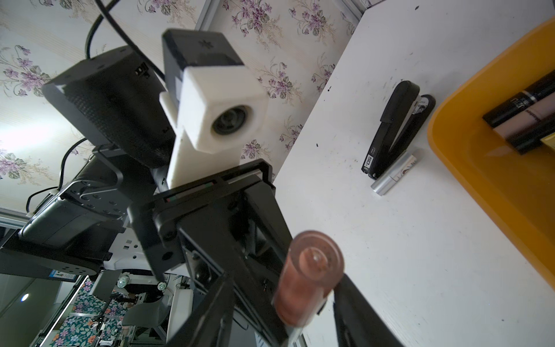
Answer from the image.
The black stapler at pixel 409,107 is approximately 5.8 centimetres in width.
The depth of the black stapler at pixel 409,107 is 30.3 centimetres.
